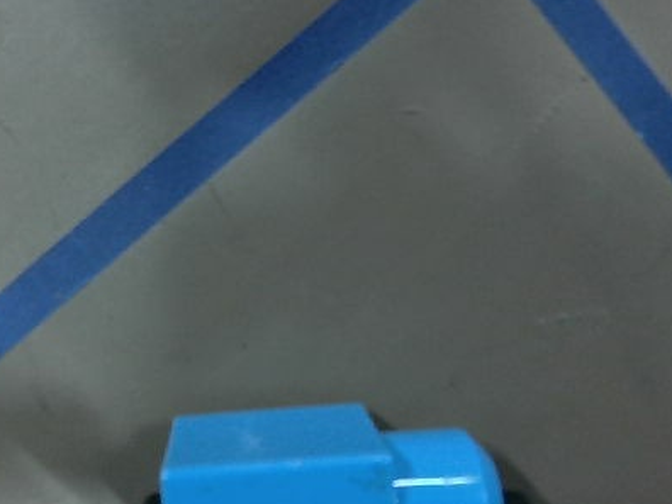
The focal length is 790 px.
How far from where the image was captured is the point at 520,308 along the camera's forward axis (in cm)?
16.2

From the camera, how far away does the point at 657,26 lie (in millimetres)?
159

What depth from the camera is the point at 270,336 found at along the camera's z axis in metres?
0.158

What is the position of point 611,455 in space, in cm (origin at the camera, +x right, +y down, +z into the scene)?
(5.7, 4.2, 16.7)

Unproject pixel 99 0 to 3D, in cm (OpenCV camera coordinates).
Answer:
(-4.6, -4.8, 14.9)

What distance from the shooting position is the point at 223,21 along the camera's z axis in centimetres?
15.1

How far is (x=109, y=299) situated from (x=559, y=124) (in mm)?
96

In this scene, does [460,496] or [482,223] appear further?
[482,223]

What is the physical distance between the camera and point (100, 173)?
0.152 meters

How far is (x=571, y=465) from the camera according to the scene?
16.6 centimetres

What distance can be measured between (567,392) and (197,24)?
105 mm

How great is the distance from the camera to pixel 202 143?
153 mm

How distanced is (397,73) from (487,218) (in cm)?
3.4

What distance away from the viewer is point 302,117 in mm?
154

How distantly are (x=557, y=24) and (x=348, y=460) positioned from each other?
3.67 inches

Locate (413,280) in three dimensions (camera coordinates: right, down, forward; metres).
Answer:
(0.015, 0.006, 0.159)

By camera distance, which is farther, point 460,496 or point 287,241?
point 287,241

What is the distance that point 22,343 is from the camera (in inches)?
6.05

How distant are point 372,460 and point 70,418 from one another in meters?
0.066
